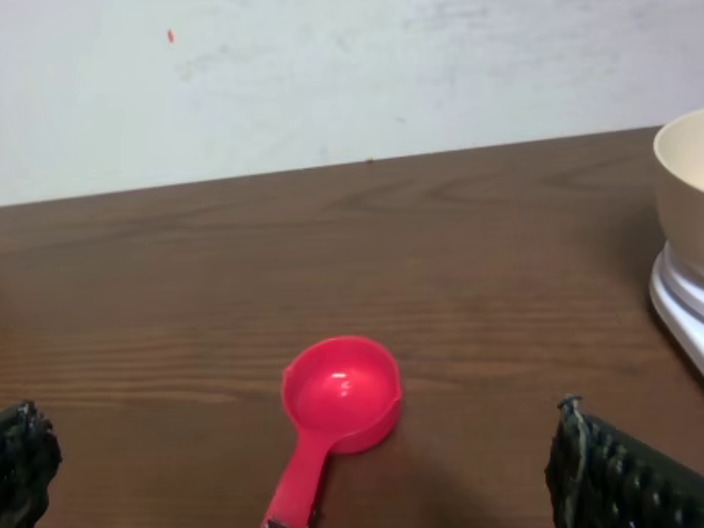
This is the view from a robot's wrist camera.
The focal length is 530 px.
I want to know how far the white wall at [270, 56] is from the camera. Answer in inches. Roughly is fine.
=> 22 inches
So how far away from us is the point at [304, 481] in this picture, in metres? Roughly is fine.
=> 0.25 metres
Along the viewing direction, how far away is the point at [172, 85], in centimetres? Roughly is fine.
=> 56 centimetres
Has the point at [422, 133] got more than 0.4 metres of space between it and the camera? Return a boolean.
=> true
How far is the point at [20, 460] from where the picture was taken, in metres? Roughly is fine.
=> 0.08 metres
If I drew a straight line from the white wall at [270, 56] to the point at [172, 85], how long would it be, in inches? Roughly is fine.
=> 5 inches
